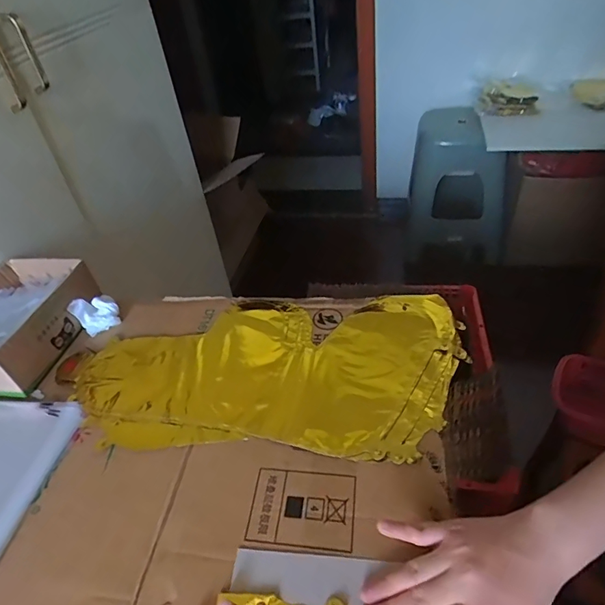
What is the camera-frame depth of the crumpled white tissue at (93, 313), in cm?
59.4
